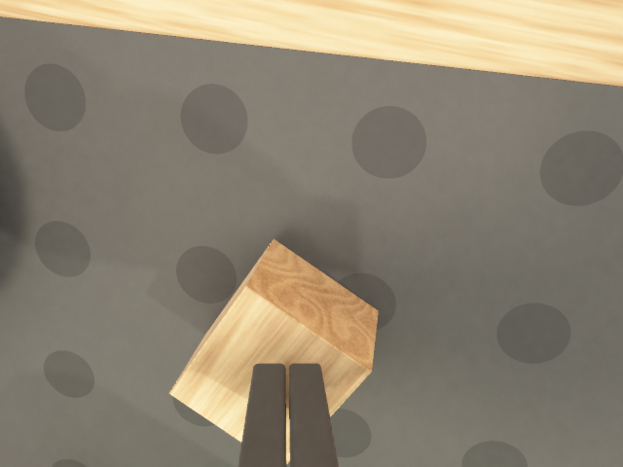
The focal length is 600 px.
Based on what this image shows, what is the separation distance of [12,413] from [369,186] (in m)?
0.158

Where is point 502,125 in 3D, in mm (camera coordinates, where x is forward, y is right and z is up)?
(152, 48, 27)

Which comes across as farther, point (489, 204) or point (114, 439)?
point (114, 439)

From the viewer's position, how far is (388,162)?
0.160m

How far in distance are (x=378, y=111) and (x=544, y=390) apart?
94 millimetres

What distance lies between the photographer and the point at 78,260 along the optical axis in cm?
18.6

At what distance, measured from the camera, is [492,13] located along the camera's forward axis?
145 millimetres

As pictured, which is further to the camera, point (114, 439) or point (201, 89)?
point (114, 439)

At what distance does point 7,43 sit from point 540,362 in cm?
17.6

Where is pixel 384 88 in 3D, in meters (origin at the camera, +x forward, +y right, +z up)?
(0.153, 0.019, 0.037)

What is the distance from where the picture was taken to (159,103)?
16.4 cm

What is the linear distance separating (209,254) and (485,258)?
0.079 m

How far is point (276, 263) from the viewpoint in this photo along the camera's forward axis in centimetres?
16.2

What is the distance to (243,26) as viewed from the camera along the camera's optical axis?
155 millimetres

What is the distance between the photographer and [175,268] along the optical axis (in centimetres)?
18.2

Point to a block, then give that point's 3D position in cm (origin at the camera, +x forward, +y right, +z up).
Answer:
(279,332), at (14.7, -0.8, -2.4)

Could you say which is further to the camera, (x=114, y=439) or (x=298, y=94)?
(x=114, y=439)

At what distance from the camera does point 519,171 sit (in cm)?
15.6
